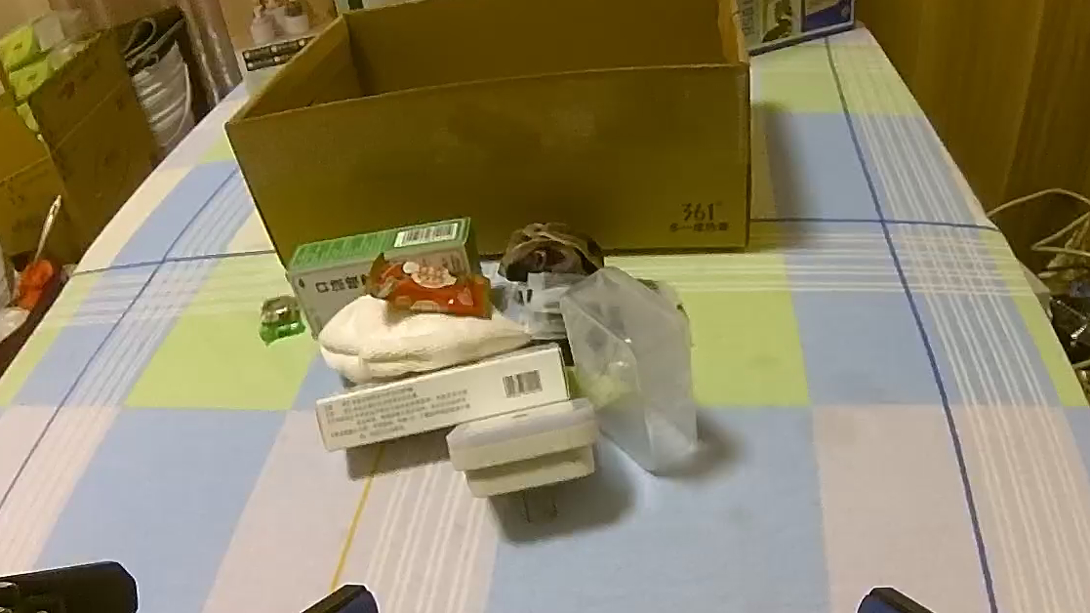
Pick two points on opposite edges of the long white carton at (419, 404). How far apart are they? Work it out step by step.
True span ≈ 12.7 cm
Endpoints: (320, 428), (566, 370)
Span in pixels = √((566 - 320)² + (428 - 370)²) = 253 px
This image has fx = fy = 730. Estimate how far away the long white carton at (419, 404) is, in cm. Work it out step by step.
Distance from the camera = focal length × true span / span in pixels = 730 × 12.7 / 253 = 36.6 cm
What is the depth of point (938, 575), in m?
0.296
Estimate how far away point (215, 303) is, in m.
0.488
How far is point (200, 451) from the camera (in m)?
0.385
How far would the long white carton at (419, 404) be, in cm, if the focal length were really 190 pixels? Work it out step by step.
Distance from the camera = focal length × true span / span in pixels = 190 × 12.7 / 253 = 9.5 cm
